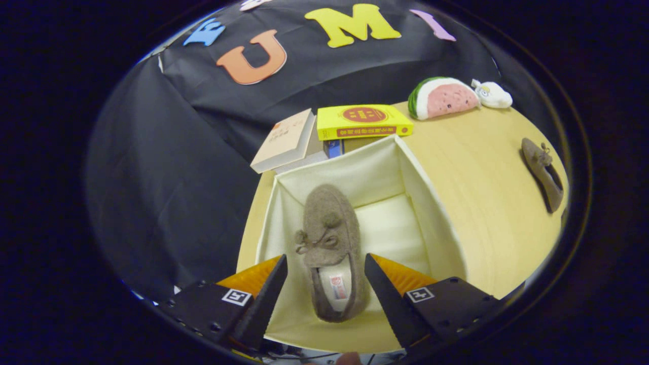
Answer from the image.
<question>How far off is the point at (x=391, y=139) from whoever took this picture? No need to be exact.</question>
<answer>Roughly 190mm.</answer>
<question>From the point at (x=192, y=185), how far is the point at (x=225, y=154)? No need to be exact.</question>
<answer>Roughly 277mm.</answer>
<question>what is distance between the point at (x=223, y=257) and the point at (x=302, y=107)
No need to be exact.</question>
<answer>Roughly 986mm.</answer>
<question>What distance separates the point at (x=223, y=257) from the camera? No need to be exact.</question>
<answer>Roughly 665mm.</answer>
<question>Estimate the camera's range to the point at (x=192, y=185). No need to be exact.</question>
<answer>Roughly 594mm.</answer>
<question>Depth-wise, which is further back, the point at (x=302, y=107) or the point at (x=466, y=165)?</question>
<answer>The point at (x=302, y=107).</answer>
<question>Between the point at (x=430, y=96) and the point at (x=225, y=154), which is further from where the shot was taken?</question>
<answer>The point at (x=225, y=154).</answer>
